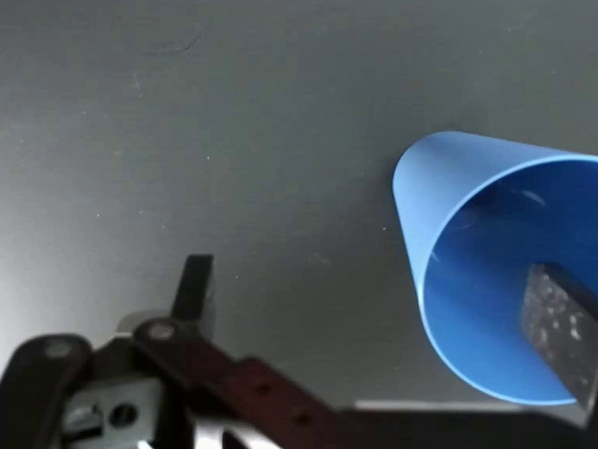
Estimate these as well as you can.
point (21,401) depth: 0.091 m
spatial distance point (9,307) to point (343,356): 0.218 m
viewer distance to point (239,121): 0.329 m
